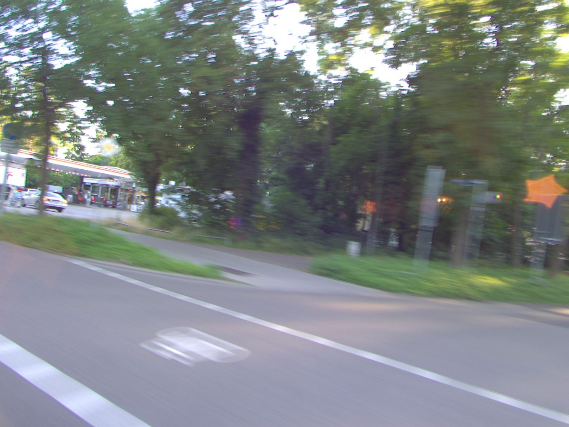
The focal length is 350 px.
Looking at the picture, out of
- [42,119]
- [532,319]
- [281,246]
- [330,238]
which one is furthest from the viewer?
[330,238]

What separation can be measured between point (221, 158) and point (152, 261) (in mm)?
12684

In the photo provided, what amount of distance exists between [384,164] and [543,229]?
29.7 feet

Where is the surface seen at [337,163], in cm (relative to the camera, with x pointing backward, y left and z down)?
(-2365, -355, -326)

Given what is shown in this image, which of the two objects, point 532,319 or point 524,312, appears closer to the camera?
point 532,319

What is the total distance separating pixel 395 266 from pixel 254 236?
8225 millimetres

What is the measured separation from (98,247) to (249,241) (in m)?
9.02

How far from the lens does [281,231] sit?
20.0 metres

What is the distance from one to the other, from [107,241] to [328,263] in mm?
6866

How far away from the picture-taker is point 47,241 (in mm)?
9300

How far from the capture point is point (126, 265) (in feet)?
27.8

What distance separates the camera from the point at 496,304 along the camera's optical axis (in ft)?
36.8

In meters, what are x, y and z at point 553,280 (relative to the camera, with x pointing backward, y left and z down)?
(-16.70, -12.98, 3.12)

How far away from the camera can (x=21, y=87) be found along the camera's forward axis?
11354 millimetres

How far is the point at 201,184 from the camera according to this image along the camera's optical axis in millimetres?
20129

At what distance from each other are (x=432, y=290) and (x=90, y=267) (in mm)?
9688

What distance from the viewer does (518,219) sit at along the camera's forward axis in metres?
24.9

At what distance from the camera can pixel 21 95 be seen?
12.3m

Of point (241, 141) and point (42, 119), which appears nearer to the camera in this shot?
point (42, 119)

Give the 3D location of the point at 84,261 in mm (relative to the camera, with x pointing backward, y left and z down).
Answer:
(-8488, 4809, 1101)

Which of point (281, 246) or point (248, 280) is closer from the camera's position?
point (248, 280)

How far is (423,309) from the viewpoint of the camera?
8.51 m

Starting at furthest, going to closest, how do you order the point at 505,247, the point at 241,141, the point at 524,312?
1. the point at 505,247
2. the point at 241,141
3. the point at 524,312
